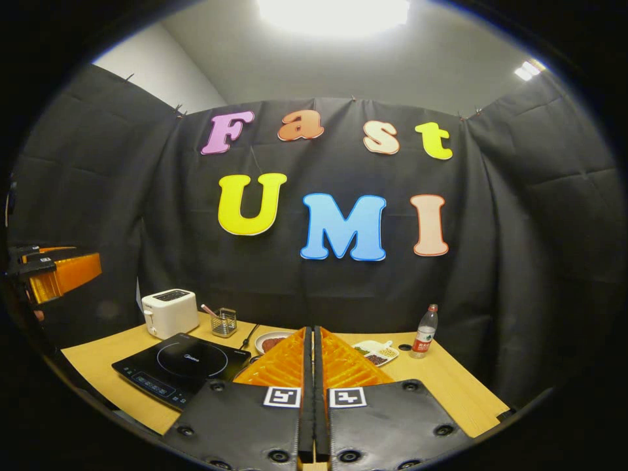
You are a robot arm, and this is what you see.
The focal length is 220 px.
camera depth of the spot at pixel (385, 245): 0.86 m
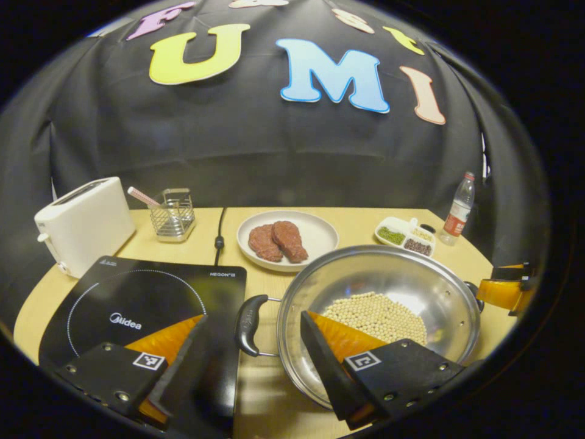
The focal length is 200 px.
camera depth of the induction cooktop at (141, 305): 0.17 m
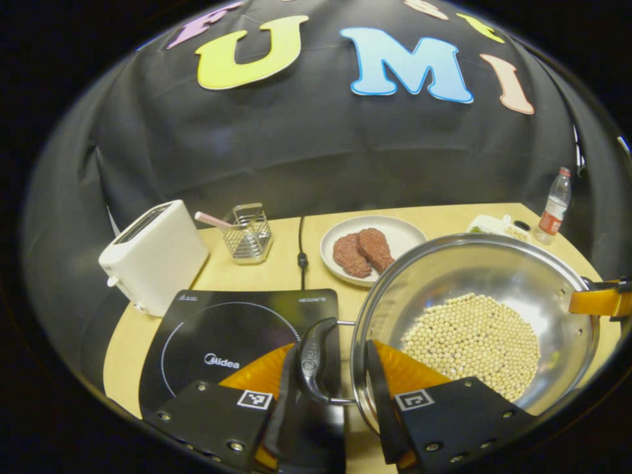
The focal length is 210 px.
camera depth of the white toaster at (156, 254): 0.32 m
